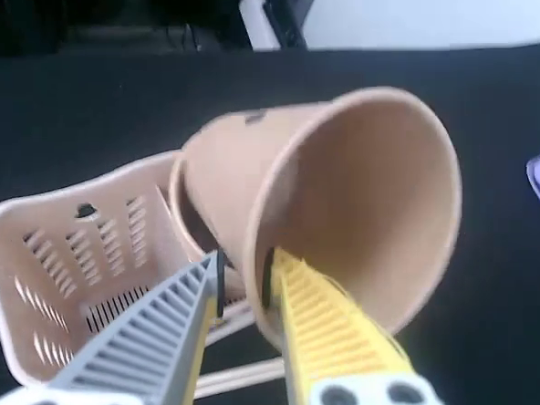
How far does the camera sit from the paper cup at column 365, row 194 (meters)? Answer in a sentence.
The paper cup at column 365, row 194 sits 0.176 m from the camera.
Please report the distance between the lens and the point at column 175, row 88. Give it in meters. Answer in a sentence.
The depth of the point at column 175, row 88 is 0.418 m.
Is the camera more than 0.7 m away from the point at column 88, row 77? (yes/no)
No.
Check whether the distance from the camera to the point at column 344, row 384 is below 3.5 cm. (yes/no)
No.
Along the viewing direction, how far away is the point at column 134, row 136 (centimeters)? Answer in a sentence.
The distance between the lens and the point at column 134, row 136 is 38.1 cm.
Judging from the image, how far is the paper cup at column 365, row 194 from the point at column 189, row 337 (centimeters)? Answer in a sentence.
The actual distance between the paper cup at column 365, row 194 and the point at column 189, row 337 is close to 10.6 cm.
